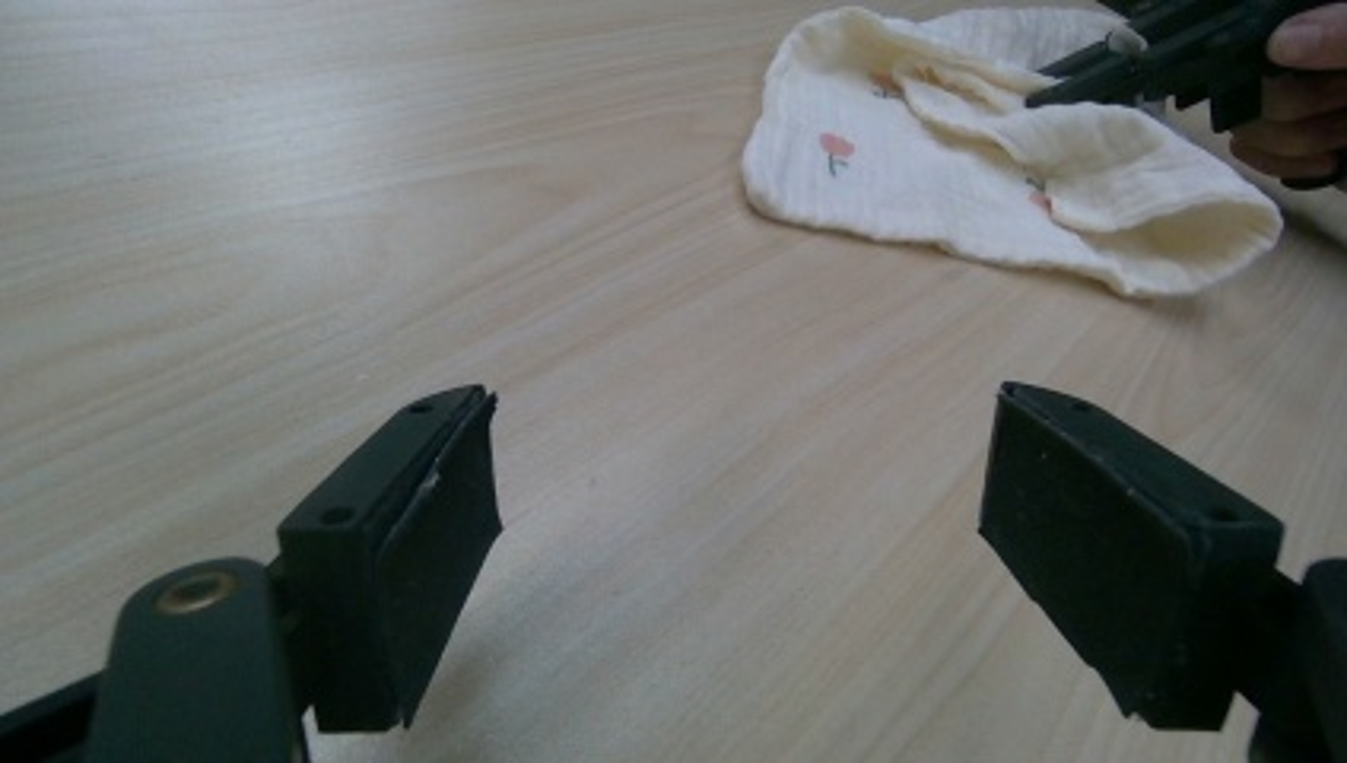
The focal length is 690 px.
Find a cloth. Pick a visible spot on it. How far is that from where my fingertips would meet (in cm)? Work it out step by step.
Where the fingertips would meet: at (732, 427), depth ~ 11.4 cm
Cloth: at (900, 151), depth ~ 27.8 cm
Ahead = object depth - fingertip depth = 27.8 - 11.4 = 16.4 cm
Right of the fingertips ~ 8.2 cm
Down from the fingertips ~ -10.1 cm
Straight-line distance = sqrt(ahead**2 + right**2 + down**2) = sqrt(16.4**2 + 8.2**2 + (-10.1)**2) = 20.9 cm
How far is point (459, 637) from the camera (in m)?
0.125
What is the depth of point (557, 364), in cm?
16.9
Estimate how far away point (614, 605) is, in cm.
13.6
